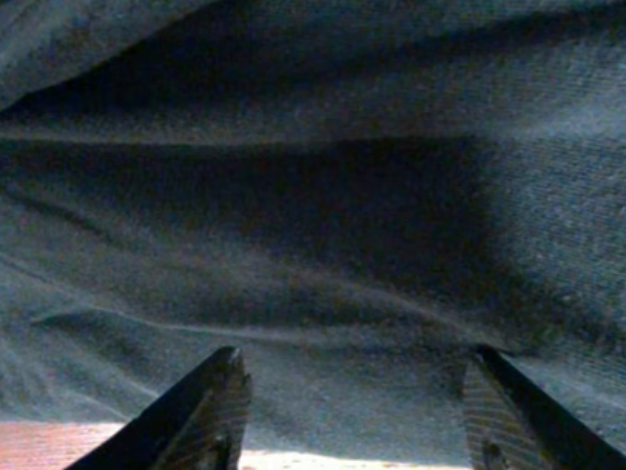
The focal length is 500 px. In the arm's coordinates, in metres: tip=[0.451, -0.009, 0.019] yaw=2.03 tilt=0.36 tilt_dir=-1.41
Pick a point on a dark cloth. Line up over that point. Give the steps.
Dark cloth: pixel (344, 144)
Where the gripper would land: (367, 348)
Gap right in the picture ≈ -0.007 m
Gap up in the picture ≈ 0.042 m
Picture right, in the arm's axes = (cos(yaw), sin(yaw)) = (cos(2.03), sin(2.03)) = (-0.443, 0.896)
Picture up, in the arm's axes = (-sin(yaw), cos(yaw)) = (-0.896, -0.443)
Move = gap right · picture right + gap up · picture up = -0.007 · (-0.443, 0.896) + 0.042 · (-0.896, -0.443) = (-0.035, -0.025) m
Target = tip + move = (0.451, -0.009) + (-0.035, -0.025) = (0.416, -0.034) m
Length of the move = √((-0.035)² + (-0.025)²) = 0.043 m
Lined up before moving (within 0.02 m)? 0.043 ≥ 0.02, so no
